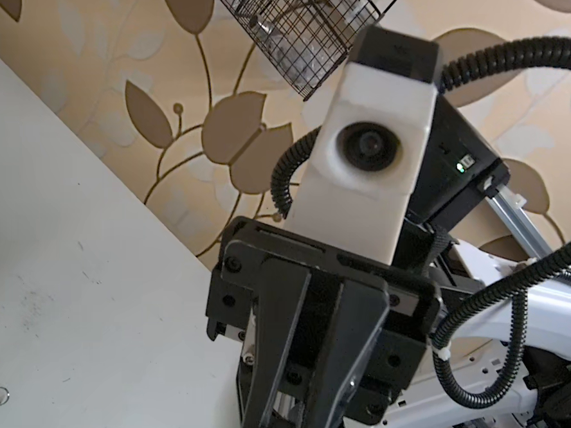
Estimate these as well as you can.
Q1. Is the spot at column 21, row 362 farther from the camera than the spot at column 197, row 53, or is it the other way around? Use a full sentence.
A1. Looking at the spot at column 21, row 362 and the spot at column 197, row 53, the one further back is the spot at column 197, row 53.

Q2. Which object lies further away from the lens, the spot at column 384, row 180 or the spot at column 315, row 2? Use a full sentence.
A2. Of the pair the spot at column 384, row 180 and the spot at column 315, row 2, the one farther out is the spot at column 315, row 2.

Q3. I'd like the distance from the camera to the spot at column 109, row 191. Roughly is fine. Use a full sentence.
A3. The estimated depth of the spot at column 109, row 191 from the camera is 0.66 meters.

